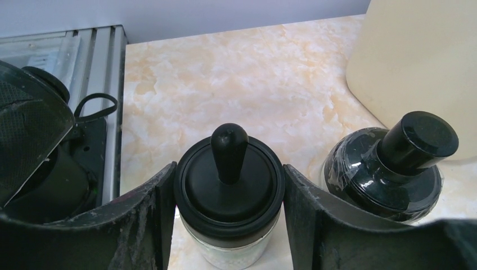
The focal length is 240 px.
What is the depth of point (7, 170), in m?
0.13
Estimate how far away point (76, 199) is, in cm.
21.0
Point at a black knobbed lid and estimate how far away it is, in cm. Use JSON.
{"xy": [229, 185], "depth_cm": 12.1}
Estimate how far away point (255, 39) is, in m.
0.40
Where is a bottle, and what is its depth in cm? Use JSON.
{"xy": [381, 174], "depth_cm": 12.7}
